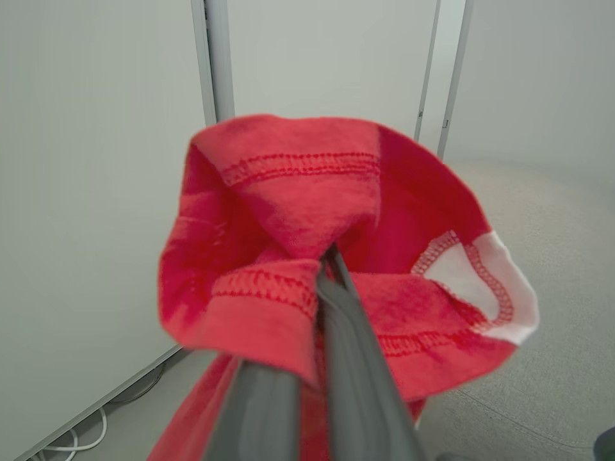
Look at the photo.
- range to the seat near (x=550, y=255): 56.5 centimetres
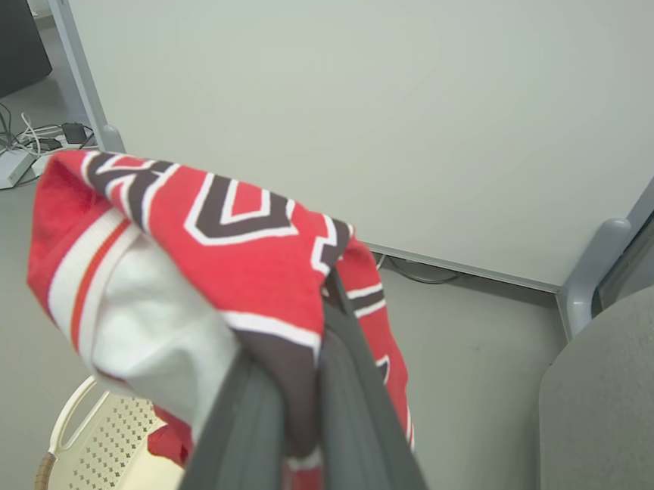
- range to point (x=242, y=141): 67.9 centimetres
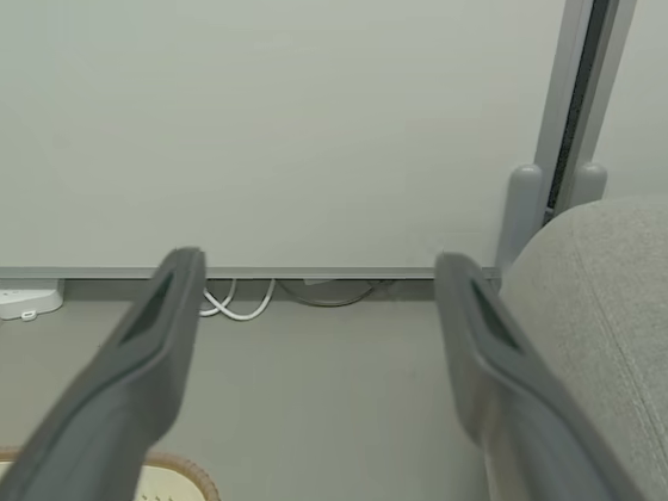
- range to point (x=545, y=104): 67.9 centimetres
